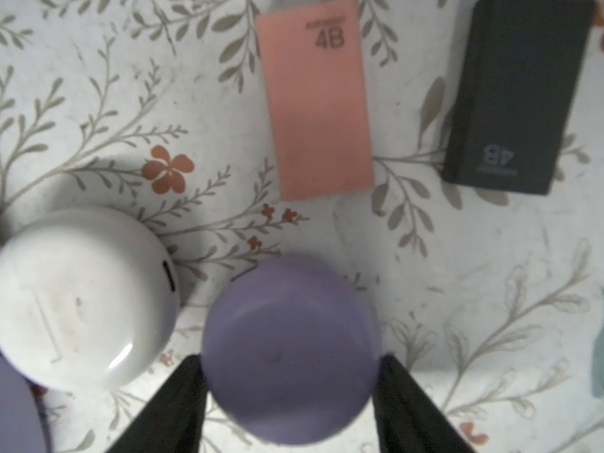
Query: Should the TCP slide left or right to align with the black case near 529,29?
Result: Right.
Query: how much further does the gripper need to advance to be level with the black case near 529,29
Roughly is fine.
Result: Approx. 2cm.
